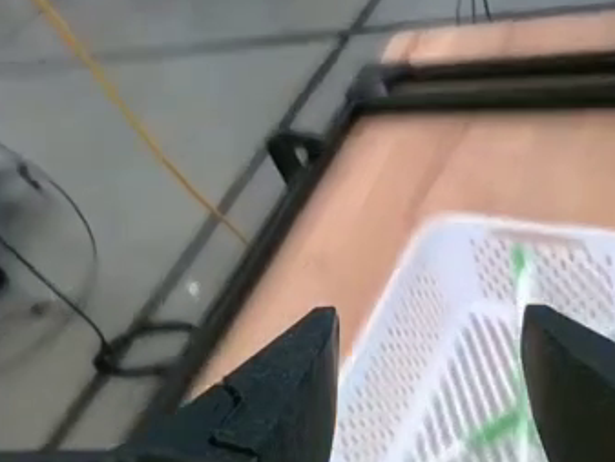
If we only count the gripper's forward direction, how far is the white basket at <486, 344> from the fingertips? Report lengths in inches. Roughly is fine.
10 in or so.

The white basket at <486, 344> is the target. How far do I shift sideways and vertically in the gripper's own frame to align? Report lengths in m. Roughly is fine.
You'd move 0.07 m right and 0.16 m down.

